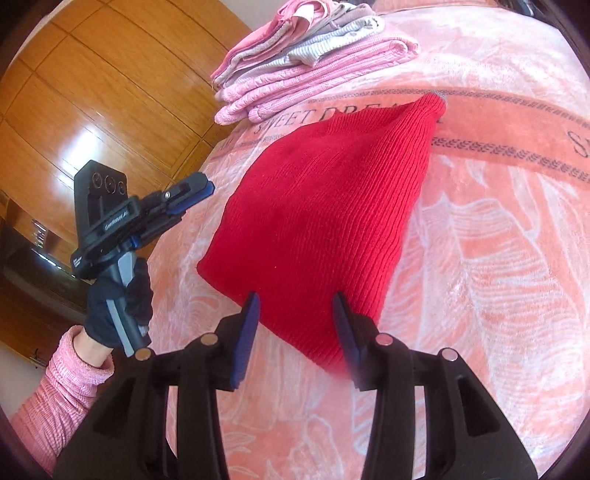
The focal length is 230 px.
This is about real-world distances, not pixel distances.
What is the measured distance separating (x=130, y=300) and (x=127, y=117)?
1584 mm

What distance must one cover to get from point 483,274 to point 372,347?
10.8cm

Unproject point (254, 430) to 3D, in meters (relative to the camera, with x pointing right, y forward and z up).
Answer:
(-0.038, 0.155, -0.176)

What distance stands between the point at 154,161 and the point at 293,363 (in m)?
1.626

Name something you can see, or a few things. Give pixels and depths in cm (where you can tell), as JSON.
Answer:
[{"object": "folded red knit sweater", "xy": [321, 207], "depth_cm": 17.6}, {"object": "wooden wardrobe", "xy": [92, 92]}]

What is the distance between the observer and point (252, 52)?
360mm

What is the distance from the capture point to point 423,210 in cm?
16.6

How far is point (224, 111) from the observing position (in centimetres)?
46.0

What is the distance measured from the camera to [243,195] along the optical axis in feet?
0.871

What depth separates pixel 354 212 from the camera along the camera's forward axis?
0.493 ft

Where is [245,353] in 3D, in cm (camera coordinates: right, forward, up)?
(-2.1, 8.3, -4.6)

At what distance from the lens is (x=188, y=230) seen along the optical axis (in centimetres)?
43.7

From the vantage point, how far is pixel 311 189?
7.84 inches

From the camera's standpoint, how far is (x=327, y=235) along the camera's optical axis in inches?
6.41

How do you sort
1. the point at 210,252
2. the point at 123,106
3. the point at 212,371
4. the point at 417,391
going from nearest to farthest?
1. the point at 212,371
2. the point at 417,391
3. the point at 210,252
4. the point at 123,106

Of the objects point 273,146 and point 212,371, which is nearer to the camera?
point 212,371

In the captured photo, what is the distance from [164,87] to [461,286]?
6.125ft

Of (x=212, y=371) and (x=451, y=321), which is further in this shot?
(x=451, y=321)
